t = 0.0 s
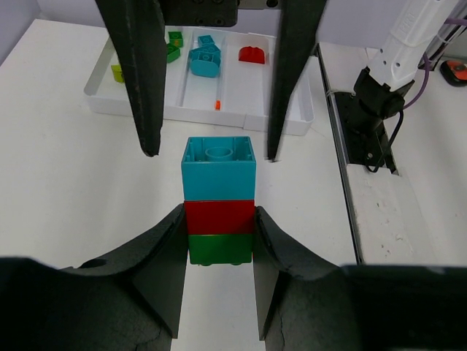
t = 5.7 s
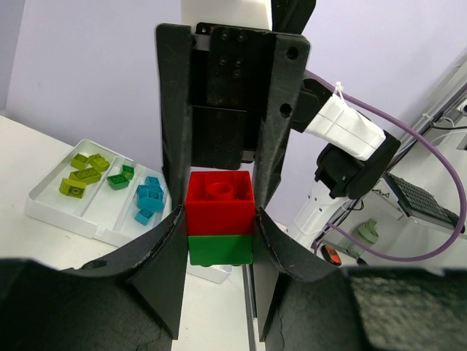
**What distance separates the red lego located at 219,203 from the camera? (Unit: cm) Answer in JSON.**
{"answer_cm": 12.9}

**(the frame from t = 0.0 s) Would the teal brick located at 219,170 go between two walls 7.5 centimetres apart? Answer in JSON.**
{"answer": true}

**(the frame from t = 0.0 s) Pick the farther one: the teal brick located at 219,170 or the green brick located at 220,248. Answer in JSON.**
{"answer": "green brick"}

